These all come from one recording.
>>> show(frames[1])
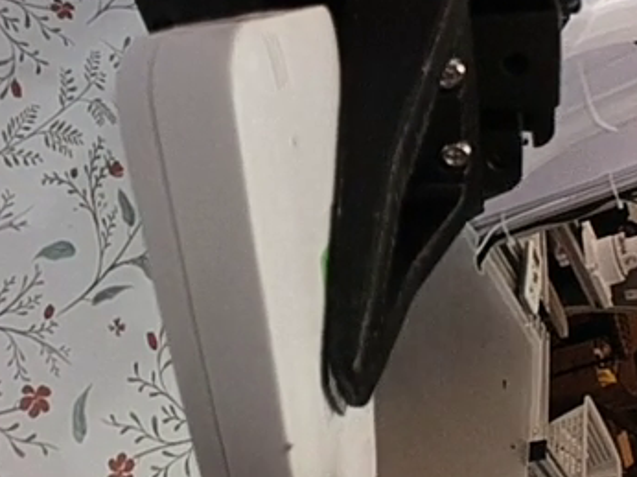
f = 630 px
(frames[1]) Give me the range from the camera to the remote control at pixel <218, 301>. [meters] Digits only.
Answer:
0.071
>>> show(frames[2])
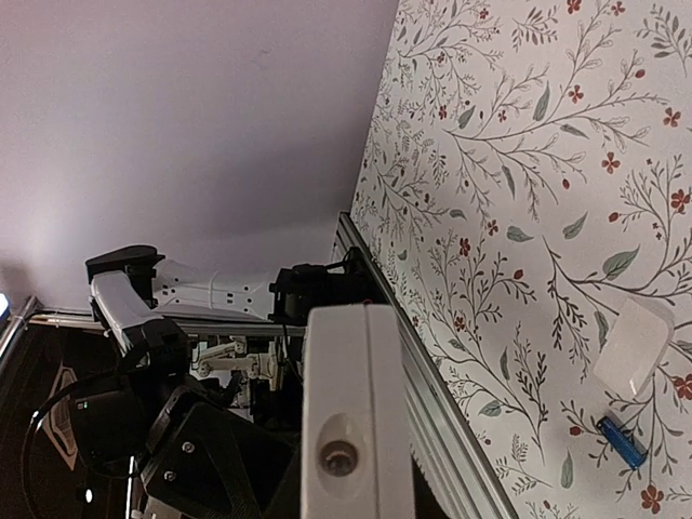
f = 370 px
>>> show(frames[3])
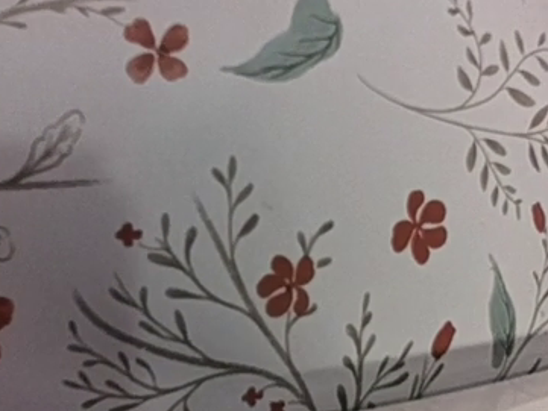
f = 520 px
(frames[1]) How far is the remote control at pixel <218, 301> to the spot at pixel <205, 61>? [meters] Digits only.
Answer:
0.027
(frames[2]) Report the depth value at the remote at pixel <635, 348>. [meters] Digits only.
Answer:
0.163
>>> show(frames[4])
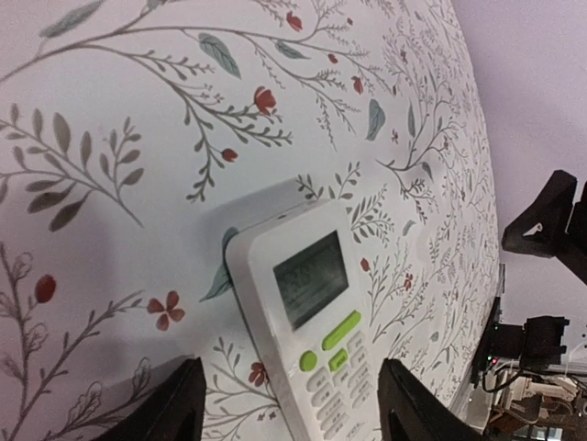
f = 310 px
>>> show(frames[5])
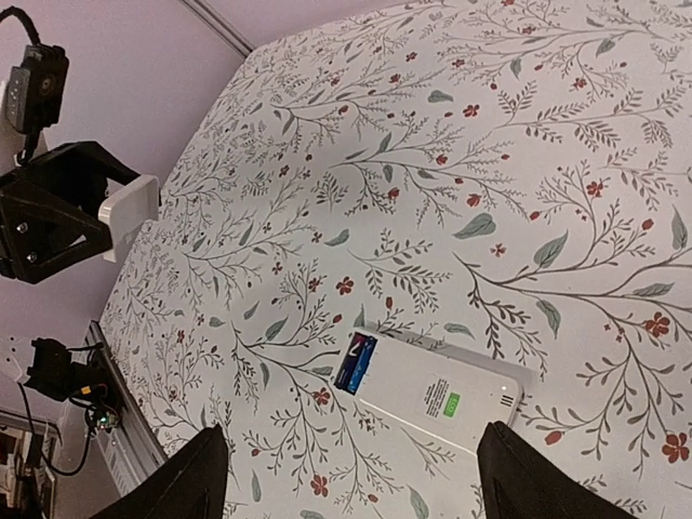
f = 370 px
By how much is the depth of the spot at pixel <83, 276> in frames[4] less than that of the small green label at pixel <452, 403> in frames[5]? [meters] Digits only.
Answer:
0.135
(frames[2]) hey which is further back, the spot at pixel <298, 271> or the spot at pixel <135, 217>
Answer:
spot at pixel <135, 217>
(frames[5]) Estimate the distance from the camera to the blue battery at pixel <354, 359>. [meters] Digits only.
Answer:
0.266
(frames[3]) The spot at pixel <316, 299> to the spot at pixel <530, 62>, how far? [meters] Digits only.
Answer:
0.095
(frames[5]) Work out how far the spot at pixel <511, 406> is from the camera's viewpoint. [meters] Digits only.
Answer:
0.189
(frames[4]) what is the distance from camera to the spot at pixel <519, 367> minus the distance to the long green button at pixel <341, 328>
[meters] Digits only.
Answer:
0.262
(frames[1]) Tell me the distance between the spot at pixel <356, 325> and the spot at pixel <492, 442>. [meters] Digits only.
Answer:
0.688
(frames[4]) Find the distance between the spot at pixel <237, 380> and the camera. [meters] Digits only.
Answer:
0.108
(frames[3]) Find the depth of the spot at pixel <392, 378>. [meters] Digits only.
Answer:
0.111
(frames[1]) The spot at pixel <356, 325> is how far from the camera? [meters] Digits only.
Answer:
0.090
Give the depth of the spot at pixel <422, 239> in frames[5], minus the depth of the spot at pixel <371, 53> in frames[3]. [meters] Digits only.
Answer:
0.185
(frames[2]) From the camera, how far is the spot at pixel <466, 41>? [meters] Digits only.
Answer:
0.347
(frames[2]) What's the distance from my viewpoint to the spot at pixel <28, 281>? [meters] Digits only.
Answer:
0.638
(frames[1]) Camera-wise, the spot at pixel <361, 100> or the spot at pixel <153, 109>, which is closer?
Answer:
spot at pixel <153, 109>
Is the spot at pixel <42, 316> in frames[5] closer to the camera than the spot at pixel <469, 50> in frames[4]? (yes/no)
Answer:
No.
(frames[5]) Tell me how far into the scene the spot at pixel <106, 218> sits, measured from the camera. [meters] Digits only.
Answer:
0.171
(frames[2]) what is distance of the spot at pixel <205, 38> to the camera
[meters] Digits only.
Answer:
0.517
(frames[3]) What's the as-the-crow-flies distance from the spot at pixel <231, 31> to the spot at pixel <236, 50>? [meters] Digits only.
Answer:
0.004
